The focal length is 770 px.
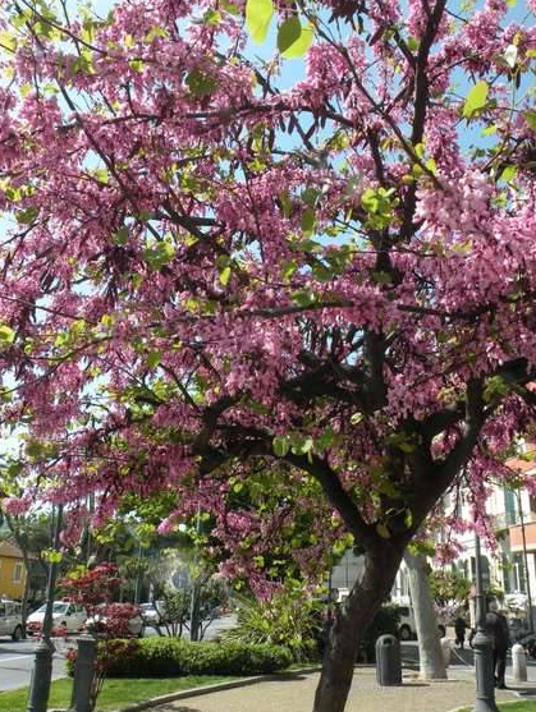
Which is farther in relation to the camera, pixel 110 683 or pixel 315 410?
pixel 110 683

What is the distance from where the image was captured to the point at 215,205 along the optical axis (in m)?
6.11

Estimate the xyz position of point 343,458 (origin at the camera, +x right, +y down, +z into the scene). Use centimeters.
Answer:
(72, 98, 739)

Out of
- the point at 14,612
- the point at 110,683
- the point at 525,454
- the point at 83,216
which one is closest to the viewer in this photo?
the point at 83,216

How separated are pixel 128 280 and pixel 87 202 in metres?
0.75

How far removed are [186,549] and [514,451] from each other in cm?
991

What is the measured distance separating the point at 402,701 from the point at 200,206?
11054 millimetres

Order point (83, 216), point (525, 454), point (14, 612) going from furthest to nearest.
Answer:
point (14, 612), point (525, 454), point (83, 216)

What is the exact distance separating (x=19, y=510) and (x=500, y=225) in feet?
23.6

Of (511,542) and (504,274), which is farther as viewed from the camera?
(511,542)

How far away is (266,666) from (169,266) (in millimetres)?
15227

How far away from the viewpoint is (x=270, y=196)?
19.5 ft

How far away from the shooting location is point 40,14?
14.8 ft

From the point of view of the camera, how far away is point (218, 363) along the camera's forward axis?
6360 mm

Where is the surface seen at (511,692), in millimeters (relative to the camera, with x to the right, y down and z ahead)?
(4974, 6880, 15930)

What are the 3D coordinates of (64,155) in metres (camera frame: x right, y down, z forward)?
(-1.35, -1.34, 5.05)

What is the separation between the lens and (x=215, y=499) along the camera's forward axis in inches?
349

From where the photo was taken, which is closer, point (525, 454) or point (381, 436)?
point (381, 436)

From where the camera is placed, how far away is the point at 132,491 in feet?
23.6

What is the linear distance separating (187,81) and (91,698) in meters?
10.7

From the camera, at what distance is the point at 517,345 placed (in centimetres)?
516

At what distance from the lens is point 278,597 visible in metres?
12.1

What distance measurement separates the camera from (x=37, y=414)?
21.5 feet
